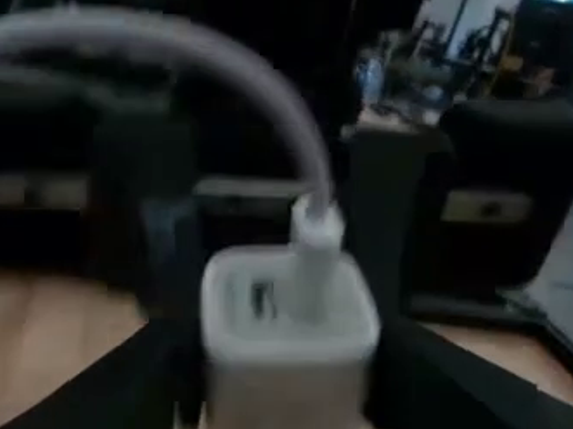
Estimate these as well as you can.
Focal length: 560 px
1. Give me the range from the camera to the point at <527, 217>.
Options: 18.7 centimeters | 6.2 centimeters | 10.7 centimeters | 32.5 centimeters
18.7 centimeters
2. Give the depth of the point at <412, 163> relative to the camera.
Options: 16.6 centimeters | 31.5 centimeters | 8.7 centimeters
16.6 centimeters
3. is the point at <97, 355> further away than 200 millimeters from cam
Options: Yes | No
Yes
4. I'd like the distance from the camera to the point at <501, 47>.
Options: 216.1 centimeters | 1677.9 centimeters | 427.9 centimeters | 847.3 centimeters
427.9 centimeters
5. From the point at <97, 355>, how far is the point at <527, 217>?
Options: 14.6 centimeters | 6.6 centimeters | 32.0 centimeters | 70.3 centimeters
32.0 centimeters
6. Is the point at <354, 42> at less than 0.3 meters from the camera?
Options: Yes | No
Yes
